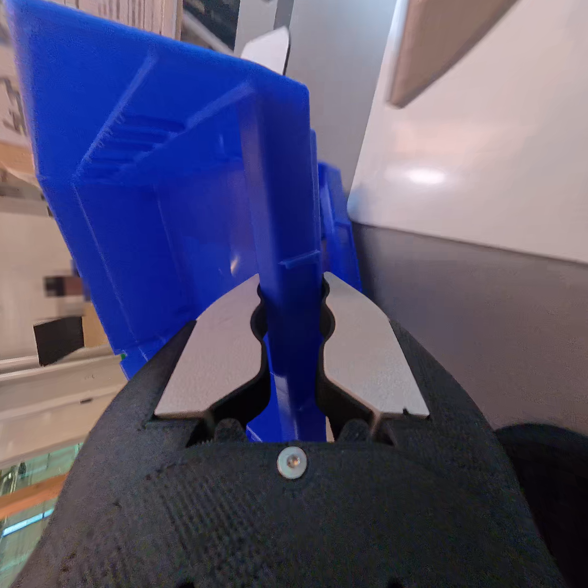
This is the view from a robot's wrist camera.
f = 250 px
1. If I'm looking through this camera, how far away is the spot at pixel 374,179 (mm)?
271mm
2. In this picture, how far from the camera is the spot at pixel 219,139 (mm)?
130mm
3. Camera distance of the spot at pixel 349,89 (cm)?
29.0cm
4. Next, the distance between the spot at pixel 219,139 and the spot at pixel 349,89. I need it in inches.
9.8in
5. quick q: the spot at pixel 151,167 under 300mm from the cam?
yep
